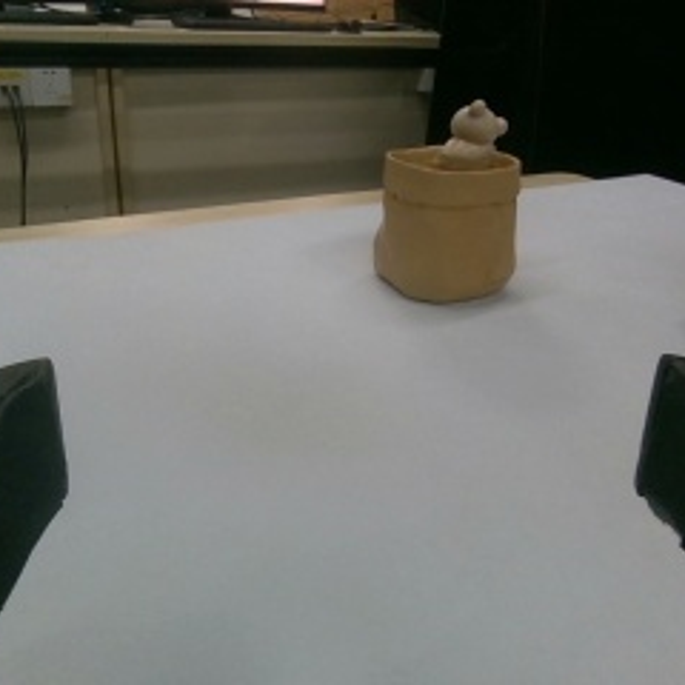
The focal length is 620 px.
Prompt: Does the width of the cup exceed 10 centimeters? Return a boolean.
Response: false

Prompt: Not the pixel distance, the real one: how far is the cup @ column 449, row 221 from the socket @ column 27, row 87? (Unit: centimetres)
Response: 126.8

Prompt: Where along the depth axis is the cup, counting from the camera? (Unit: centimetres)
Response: 33.3

